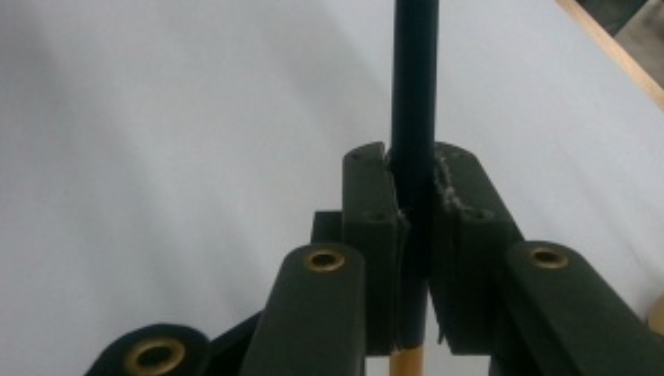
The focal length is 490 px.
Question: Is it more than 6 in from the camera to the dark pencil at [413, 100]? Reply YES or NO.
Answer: NO

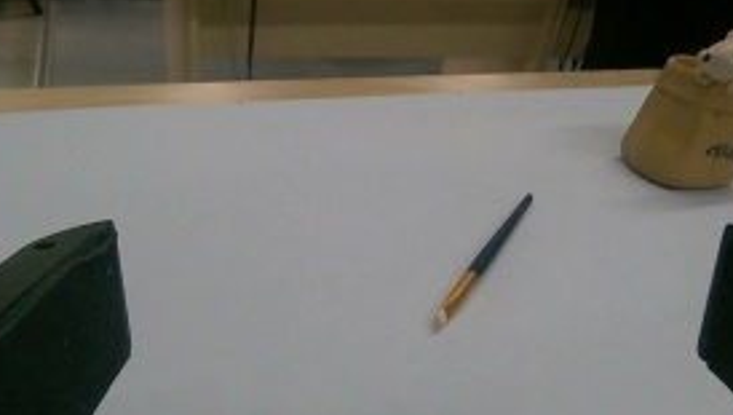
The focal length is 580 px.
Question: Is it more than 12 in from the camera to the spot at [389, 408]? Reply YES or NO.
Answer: NO

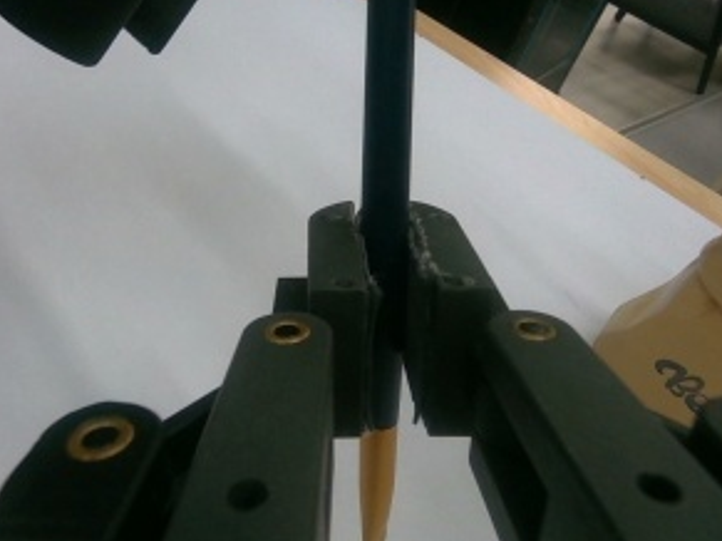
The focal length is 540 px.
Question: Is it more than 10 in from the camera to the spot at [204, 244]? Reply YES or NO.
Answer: NO

